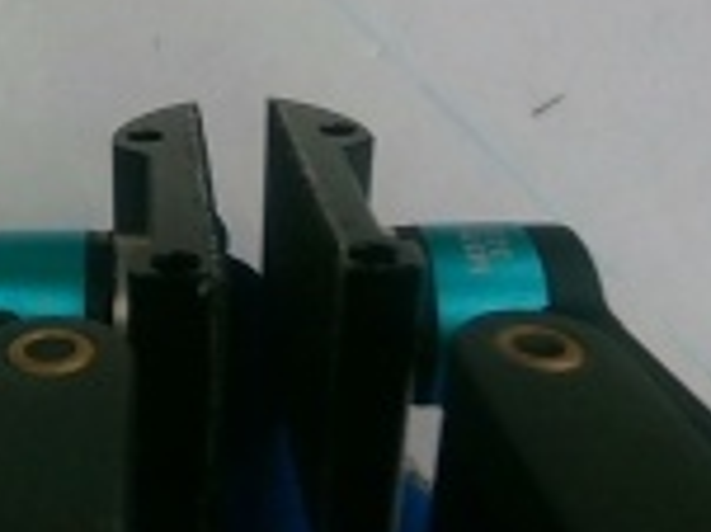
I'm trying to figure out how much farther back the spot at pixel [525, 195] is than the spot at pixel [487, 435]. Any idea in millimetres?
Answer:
71
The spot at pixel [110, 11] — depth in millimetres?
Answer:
141
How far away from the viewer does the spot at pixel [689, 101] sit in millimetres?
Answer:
155
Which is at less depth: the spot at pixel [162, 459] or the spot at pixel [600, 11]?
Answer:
spot at pixel [162, 459]
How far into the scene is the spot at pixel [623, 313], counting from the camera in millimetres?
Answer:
139
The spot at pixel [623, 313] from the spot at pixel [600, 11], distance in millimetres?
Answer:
48
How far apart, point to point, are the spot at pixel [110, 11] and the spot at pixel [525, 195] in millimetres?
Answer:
62
